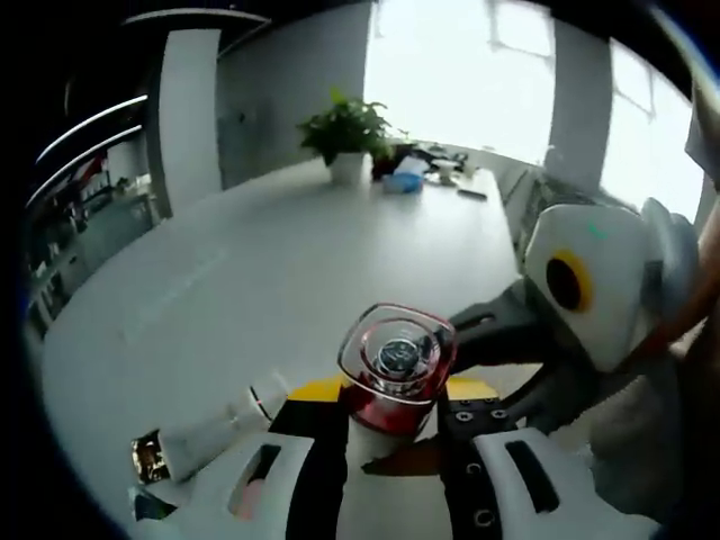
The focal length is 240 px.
How far is the spot at pixel (x=257, y=257) from the spot at pixel (x=432, y=456)? Measure in cm. Just the number.
45.3
please estimate depth for the spot at pixel (x=257, y=257)
Measure in cm. Just the number.
42.9
Tell me the distance from the camera to the spot at pixel (x=477, y=259). Measure in cm. Just the number.
45.4
nearer the camera? the spot at pixel (x=465, y=254) or the spot at pixel (x=388, y=89)
spot at pixel (x=465, y=254)
I want to know how far the spot at pixel (x=417, y=81) is from the camera. Measure in cm. Just the number.
159.9
